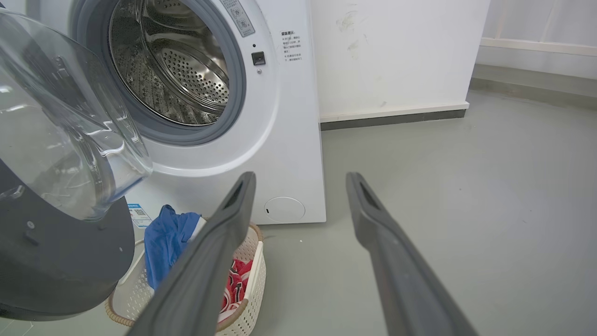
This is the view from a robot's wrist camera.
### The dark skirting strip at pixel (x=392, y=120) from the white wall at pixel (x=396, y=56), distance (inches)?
11.2 in

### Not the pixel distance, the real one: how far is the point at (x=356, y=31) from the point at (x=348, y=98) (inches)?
10.4 in

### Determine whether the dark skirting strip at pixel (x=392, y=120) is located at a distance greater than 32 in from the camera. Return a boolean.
True

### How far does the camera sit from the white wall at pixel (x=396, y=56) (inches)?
36.3 in

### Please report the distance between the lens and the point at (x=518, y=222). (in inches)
24.0 in

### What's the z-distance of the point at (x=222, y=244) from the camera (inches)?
3.1 in

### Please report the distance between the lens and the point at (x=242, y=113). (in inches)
19.2 in

